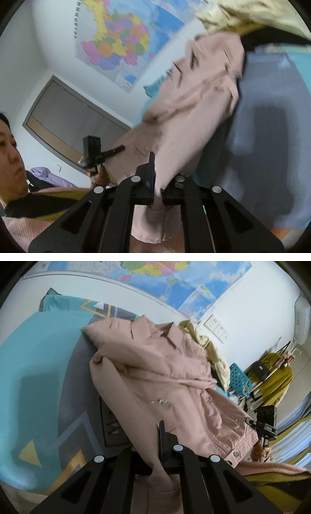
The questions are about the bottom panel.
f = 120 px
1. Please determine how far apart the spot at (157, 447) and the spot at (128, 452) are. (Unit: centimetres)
Approx. 2.3 centimetres
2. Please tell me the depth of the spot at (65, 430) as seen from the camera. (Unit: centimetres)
Approx. 11.4 centimetres
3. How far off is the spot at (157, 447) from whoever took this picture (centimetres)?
Approx. 8.6 centimetres
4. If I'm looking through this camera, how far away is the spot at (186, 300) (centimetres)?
Approx. 42.4 centimetres
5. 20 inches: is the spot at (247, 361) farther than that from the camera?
Yep
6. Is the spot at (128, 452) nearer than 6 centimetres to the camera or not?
Nope
